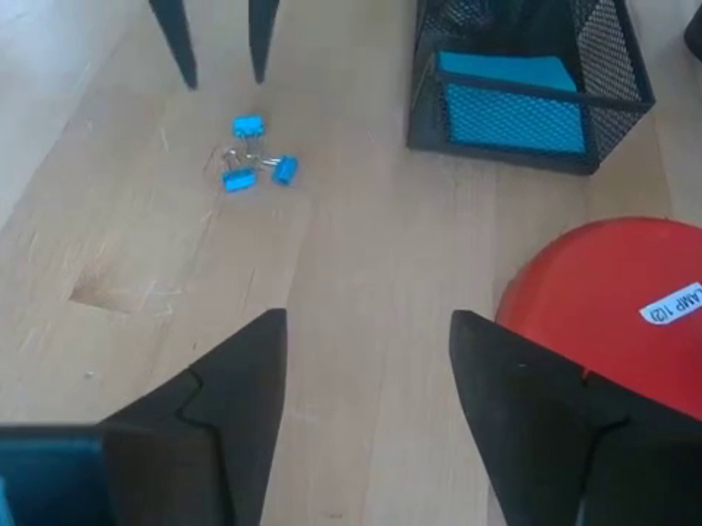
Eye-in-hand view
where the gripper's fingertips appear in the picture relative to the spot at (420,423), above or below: above
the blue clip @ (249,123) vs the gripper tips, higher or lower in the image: higher
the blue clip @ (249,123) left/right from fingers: 0.047 m to the left
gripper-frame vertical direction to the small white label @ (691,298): down
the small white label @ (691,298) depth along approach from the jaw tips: 0.086 m
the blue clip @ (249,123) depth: 0.261 m
